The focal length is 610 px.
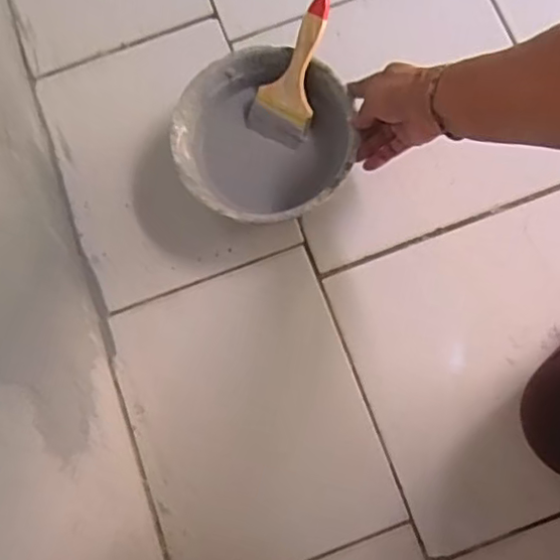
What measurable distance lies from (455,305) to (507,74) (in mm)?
259

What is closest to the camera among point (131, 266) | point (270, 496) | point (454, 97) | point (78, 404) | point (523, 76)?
point (523, 76)

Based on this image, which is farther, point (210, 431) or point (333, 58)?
point (333, 58)

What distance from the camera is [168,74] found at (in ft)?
2.498

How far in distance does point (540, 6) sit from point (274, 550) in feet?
2.306

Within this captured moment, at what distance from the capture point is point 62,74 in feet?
2.554

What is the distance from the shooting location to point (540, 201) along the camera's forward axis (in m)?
0.658

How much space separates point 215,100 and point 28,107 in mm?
224

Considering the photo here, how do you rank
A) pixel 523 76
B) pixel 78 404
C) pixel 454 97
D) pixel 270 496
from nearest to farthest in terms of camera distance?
pixel 523 76, pixel 454 97, pixel 78 404, pixel 270 496

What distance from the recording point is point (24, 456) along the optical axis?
43.9 centimetres

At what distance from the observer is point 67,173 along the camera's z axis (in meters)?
0.746

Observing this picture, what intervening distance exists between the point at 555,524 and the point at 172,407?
411 mm

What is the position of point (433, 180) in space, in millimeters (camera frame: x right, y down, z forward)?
(173, -110, 676)

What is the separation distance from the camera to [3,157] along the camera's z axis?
2.062ft

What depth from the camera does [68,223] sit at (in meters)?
0.719

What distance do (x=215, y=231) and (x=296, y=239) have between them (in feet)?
0.309

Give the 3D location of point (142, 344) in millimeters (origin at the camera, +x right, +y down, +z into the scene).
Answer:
(-146, 71, 669)

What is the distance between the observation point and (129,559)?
0.519 metres

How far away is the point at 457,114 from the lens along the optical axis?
1.657 feet

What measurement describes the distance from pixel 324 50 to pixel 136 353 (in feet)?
1.397

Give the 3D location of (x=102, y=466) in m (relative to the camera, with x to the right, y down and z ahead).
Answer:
(-0.159, 0.170, 0.559)

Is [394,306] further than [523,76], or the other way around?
[394,306]
